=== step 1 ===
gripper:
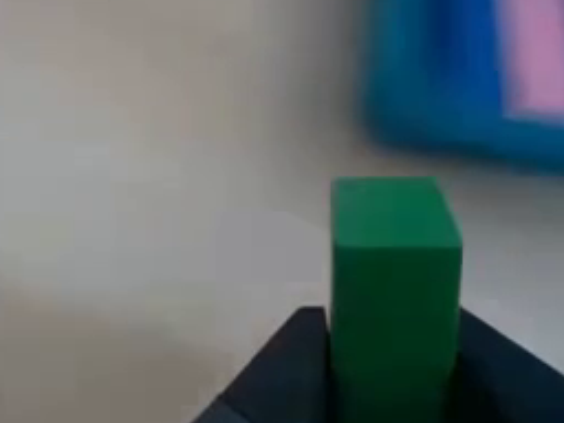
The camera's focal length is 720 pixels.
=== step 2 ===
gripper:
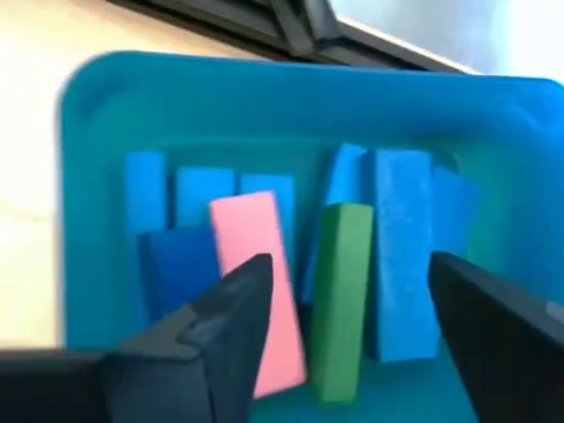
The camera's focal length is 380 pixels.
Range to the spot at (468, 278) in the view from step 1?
0.230 m
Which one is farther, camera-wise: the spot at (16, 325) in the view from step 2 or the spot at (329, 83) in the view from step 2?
The spot at (16, 325) in the view from step 2
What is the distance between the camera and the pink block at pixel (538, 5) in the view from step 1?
0.221 m
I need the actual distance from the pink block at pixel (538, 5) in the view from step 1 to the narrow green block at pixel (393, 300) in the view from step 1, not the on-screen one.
0.172 m
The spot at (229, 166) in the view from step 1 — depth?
0.221 m
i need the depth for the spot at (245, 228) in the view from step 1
0.219 m
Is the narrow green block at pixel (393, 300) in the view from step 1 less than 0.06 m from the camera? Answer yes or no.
No
